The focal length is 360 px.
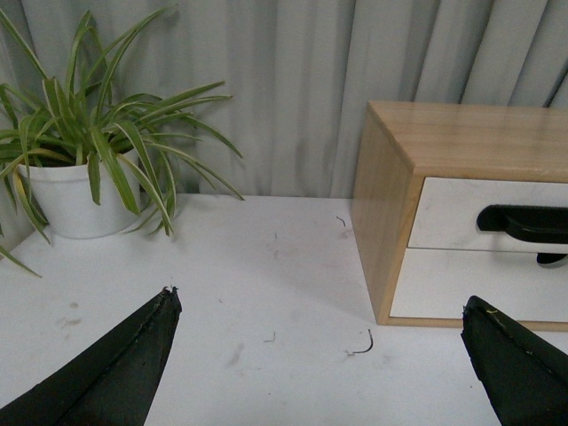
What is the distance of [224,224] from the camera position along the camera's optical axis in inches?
24.01

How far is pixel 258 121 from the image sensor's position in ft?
2.050

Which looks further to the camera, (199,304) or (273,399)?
(199,304)

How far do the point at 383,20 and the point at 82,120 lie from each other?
0.475 metres

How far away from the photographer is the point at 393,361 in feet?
1.257

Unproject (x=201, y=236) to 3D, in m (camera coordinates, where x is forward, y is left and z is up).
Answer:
(0.578, 0.133, -0.030)

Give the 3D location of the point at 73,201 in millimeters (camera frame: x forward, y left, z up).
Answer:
(506, 302, 23)

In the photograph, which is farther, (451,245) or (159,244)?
(159,244)

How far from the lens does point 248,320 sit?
42.8 cm

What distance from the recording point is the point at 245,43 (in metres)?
0.555

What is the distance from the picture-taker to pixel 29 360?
0.370 m

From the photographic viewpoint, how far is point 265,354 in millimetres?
387

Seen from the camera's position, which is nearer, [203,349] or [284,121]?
[203,349]

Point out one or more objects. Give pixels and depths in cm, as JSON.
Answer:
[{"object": "drawer", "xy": [453, 213], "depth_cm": 34.2}]

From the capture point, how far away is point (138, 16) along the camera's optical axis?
53.3cm

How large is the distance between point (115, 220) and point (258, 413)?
0.380m

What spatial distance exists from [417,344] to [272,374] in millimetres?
169

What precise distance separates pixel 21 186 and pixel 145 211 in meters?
0.190
